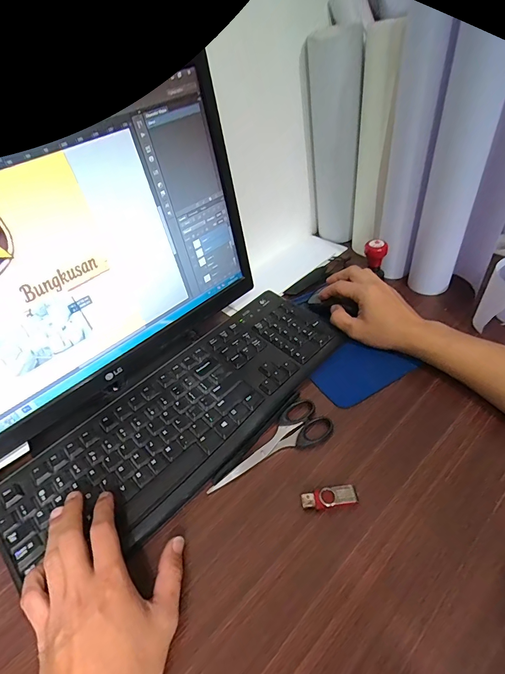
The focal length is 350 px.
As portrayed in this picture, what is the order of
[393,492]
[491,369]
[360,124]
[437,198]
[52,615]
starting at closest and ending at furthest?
[52,615] < [393,492] < [491,369] < [437,198] < [360,124]

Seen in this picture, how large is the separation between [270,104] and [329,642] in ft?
2.252

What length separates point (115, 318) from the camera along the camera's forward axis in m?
0.375

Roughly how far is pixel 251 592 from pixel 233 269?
345mm

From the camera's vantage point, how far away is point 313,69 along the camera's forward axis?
0.514 metres

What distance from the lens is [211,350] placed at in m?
0.481

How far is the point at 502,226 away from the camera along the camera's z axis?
0.596 m

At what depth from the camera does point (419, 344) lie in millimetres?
433

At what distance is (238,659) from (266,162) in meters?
0.677

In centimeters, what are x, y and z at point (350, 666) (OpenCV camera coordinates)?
(7.4, 24.9, 26.9)

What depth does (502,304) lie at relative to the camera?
0.468 metres

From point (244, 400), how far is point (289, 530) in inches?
5.78

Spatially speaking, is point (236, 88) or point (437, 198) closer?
point (437, 198)

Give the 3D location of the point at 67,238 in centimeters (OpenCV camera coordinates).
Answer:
(-16.4, -8.7, 31.5)

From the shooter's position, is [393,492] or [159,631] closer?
[159,631]

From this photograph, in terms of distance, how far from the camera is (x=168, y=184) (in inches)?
14.08

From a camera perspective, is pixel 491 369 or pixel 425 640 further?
pixel 491 369

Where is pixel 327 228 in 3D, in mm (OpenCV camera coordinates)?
(149, -215, 701)

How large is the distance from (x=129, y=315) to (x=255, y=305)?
0.211 metres

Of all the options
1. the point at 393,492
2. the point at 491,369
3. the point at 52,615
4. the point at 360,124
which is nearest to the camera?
the point at 52,615

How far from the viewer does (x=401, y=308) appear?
1.482 feet

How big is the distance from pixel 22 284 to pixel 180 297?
163 mm

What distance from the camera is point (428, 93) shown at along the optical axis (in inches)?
16.13
